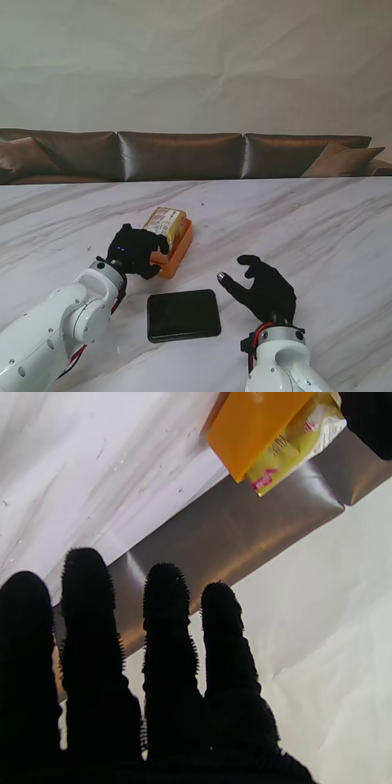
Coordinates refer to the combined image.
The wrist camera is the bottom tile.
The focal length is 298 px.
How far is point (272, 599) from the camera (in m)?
0.579
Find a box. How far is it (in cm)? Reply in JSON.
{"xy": [255, 425], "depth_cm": 27.1}
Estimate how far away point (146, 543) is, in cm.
60.0
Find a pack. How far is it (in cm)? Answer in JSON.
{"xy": [288, 451], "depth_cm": 27.5}
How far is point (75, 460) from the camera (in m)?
0.226
